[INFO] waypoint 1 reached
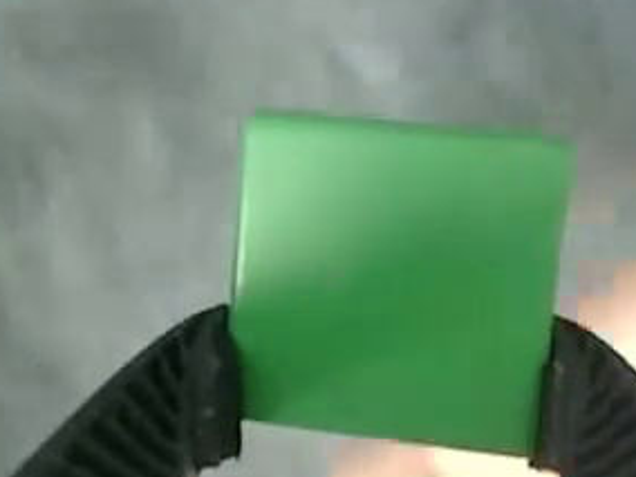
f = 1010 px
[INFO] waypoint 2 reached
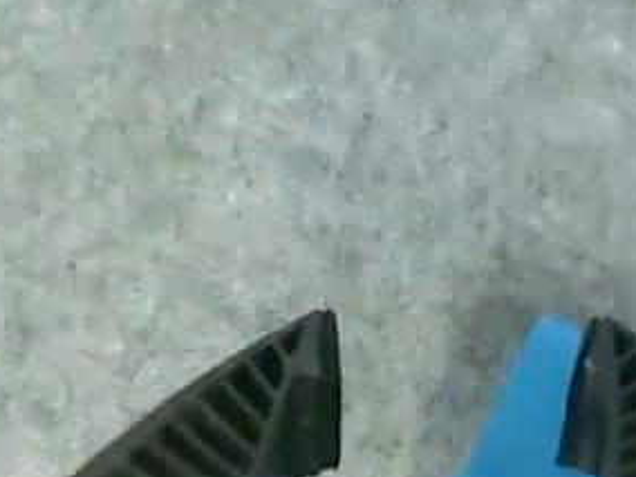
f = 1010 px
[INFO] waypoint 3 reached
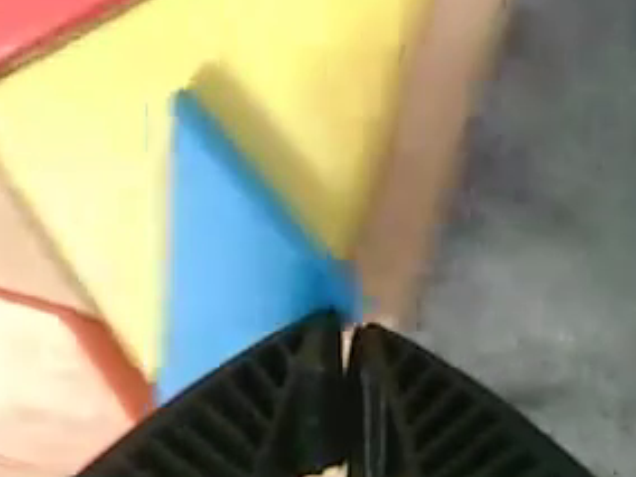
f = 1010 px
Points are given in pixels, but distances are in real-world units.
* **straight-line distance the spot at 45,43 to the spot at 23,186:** 2cm
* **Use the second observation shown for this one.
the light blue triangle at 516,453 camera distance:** 13cm
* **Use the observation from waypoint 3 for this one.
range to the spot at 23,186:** 14cm
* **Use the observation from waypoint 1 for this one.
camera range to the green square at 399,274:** 12cm
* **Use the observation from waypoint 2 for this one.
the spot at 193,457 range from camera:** 10cm
